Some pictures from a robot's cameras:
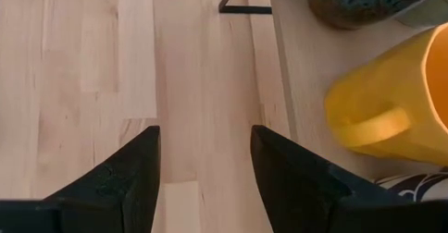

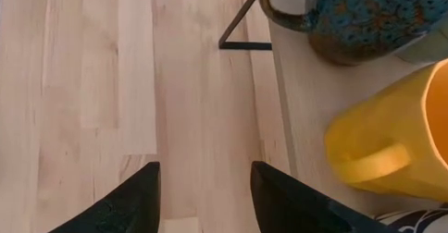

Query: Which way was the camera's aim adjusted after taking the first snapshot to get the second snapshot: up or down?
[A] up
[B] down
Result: [A]
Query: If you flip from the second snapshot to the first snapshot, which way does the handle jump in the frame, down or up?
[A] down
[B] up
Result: [B]
